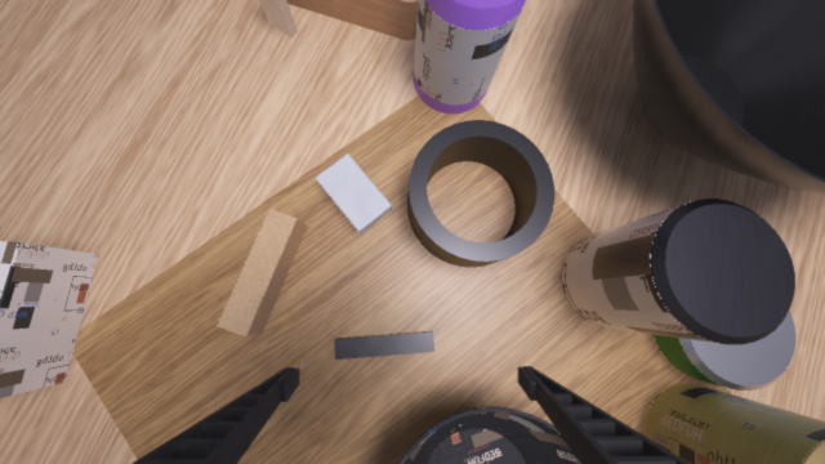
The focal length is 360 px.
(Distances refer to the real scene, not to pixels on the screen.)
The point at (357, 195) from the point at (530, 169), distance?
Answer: roughly 13 centimetres
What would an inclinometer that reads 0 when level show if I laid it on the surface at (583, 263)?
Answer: roughly 90 deg
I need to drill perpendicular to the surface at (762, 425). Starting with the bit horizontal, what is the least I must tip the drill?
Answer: roughly 0 deg
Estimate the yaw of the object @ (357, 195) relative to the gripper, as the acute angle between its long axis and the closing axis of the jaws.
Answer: roughly 50 deg
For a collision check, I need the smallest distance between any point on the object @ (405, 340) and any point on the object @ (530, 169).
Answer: roughly 5 centimetres
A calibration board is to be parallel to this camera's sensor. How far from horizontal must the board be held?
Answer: roughly 11 deg
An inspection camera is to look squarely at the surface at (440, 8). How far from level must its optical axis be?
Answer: roughly 0 deg
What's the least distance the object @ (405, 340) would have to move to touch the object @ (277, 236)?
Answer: roughly 5 centimetres
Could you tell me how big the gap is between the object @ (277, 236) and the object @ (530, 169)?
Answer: roughly 8 centimetres
